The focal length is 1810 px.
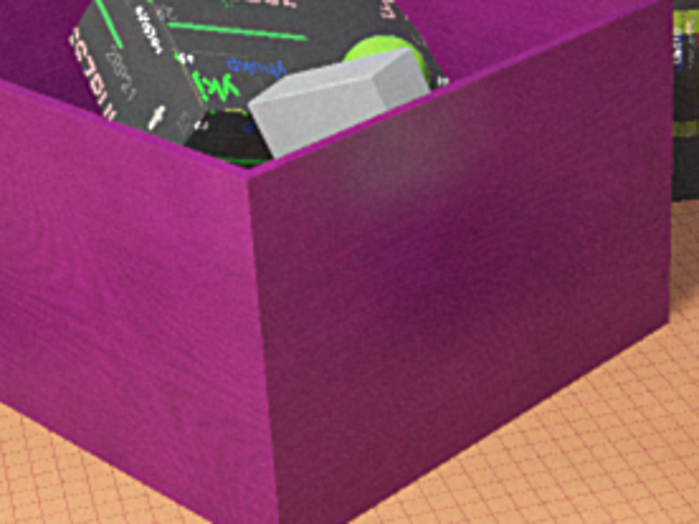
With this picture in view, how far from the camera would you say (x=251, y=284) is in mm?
678

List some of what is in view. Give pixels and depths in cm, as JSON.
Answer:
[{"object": "block", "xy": [335, 97], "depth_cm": 76.8}]

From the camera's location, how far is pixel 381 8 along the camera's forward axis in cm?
93.1

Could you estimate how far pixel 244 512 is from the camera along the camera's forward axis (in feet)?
2.42

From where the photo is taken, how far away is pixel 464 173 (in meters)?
0.74

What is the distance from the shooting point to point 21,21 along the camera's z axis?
1.02 metres

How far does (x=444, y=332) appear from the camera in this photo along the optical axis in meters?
0.76

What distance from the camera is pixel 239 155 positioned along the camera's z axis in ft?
2.74

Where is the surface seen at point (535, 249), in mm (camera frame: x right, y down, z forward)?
(82, -6, 794)

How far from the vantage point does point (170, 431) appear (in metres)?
0.76
